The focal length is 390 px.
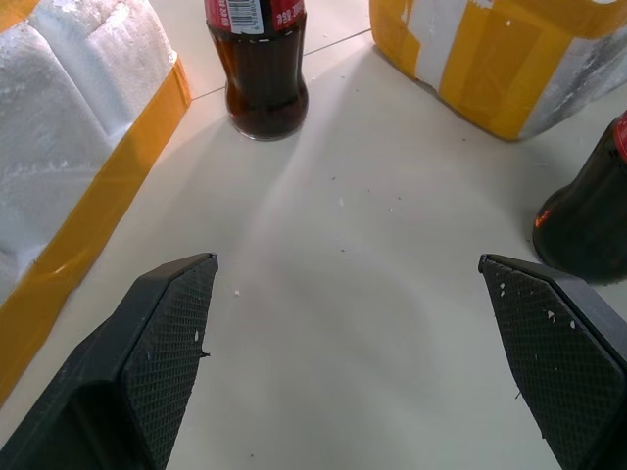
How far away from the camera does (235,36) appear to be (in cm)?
20.7

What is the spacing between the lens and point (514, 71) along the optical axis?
0.21 meters

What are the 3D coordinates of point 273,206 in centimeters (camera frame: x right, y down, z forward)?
(-2.4, -1.8, 22.7)

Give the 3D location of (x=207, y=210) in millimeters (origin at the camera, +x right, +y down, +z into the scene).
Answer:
(-63, -16, 226)

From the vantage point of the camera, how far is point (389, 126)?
10.12 inches

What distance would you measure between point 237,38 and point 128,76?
0.215ft

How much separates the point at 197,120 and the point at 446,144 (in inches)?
6.53

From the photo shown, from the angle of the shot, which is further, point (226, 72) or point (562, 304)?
point (226, 72)

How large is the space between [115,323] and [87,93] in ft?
0.57

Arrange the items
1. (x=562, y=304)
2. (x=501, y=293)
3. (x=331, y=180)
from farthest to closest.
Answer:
1. (x=331, y=180)
2. (x=501, y=293)
3. (x=562, y=304)

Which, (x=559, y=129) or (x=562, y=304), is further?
(x=559, y=129)

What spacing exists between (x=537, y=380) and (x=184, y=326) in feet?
0.23

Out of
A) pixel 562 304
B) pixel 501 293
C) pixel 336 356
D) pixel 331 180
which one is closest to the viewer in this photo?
pixel 562 304

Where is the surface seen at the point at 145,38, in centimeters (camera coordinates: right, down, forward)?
(-9.8, -11.5, 22.1)

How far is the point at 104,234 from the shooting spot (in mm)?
214

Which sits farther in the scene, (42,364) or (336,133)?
(336,133)

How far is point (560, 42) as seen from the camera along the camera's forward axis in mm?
190

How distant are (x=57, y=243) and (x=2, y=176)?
3.9 cm

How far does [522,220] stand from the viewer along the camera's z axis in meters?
0.22

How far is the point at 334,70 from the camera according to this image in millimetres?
286

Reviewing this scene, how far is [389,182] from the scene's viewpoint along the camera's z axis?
233 mm

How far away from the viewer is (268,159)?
0.803 feet

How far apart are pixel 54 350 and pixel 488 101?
281mm
